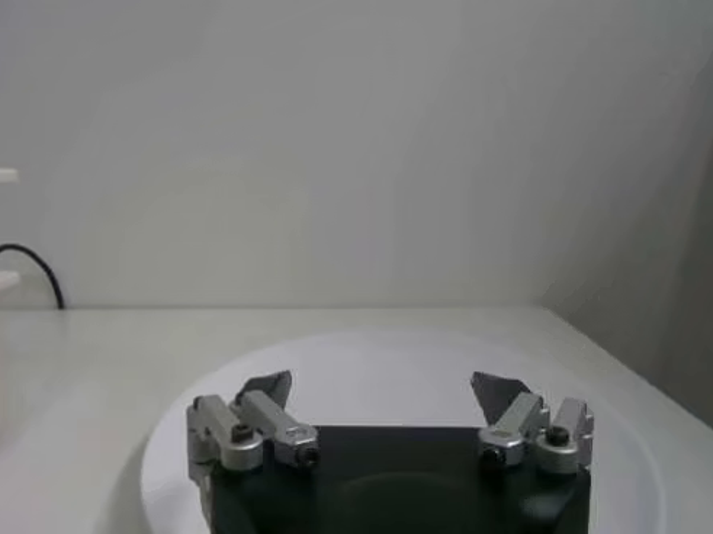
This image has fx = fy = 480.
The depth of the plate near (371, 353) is 445 millimeters.
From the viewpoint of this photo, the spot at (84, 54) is 533 millimeters away.
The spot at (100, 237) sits 581 millimeters from the camera.
